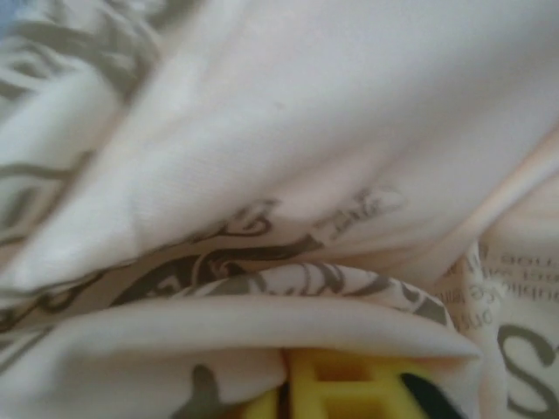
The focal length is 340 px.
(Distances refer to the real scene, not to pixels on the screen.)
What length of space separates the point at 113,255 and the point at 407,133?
2.64 inches

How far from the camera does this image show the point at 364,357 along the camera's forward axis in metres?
0.07

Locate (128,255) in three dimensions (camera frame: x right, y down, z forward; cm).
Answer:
(-3.0, 0.9, 6.8)

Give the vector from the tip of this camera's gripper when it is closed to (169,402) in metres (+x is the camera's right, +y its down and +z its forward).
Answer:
(-0.019, -0.004, -0.038)

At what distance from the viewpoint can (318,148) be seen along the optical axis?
72mm

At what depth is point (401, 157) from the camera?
7.8 centimetres

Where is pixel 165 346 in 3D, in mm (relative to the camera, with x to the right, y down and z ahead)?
(-20, 23, 57)

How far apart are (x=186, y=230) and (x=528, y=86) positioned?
0.272ft

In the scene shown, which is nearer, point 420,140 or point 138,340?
point 138,340

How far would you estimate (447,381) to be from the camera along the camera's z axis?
0.232ft

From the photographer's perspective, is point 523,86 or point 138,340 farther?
point 523,86

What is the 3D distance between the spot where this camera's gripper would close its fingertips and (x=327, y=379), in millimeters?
26

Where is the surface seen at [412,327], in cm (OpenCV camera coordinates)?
(2.7, 2.4, 6.9)

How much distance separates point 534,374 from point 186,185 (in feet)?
0.33

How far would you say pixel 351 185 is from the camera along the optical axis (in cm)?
7.6

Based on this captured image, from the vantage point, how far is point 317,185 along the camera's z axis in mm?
75

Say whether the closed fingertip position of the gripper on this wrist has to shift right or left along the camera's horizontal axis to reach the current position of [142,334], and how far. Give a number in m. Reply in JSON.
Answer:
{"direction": "left", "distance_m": 0.024}

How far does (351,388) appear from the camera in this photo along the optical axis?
0.06 metres

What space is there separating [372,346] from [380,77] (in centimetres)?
5.5

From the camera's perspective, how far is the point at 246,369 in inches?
2.43

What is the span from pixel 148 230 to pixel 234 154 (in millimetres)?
23

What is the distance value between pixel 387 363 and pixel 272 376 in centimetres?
2.3

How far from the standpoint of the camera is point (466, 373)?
7.2cm
